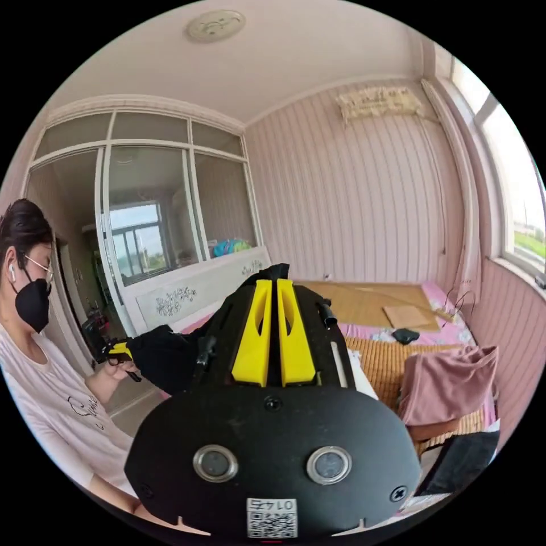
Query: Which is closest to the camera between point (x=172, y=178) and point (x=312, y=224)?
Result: Point (x=172, y=178)
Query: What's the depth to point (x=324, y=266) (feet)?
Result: Approx. 6.3 ft
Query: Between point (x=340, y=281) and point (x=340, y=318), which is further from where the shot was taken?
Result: Point (x=340, y=281)
